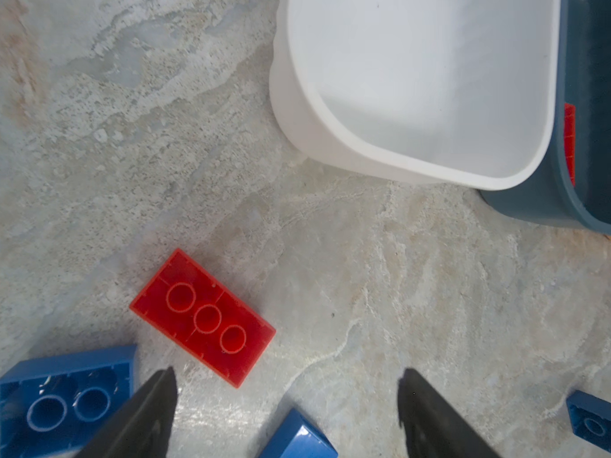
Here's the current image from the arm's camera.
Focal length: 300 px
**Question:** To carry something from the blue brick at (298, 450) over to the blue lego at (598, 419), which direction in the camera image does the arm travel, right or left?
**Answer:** right

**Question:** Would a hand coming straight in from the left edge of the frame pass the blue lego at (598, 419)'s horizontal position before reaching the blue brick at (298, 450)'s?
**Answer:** no

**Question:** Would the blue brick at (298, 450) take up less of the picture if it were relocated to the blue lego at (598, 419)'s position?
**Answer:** yes

